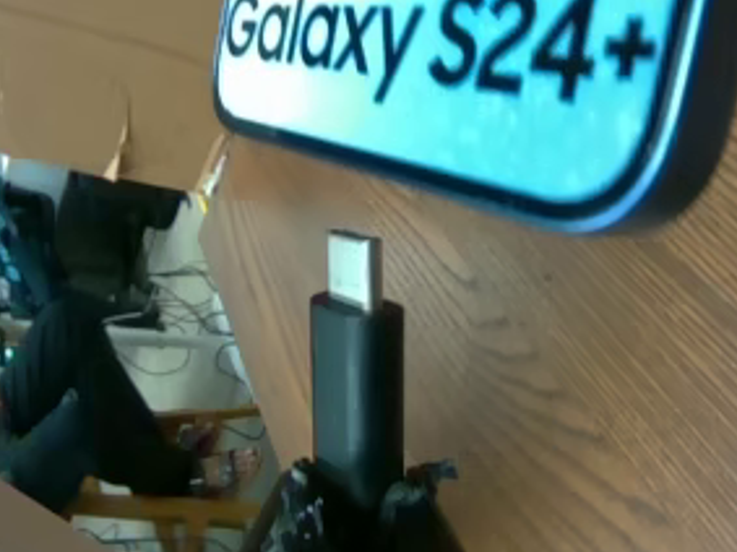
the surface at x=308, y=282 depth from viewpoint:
69 cm
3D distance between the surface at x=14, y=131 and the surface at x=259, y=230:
26 cm
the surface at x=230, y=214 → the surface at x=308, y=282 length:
22 cm
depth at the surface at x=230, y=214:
88 cm
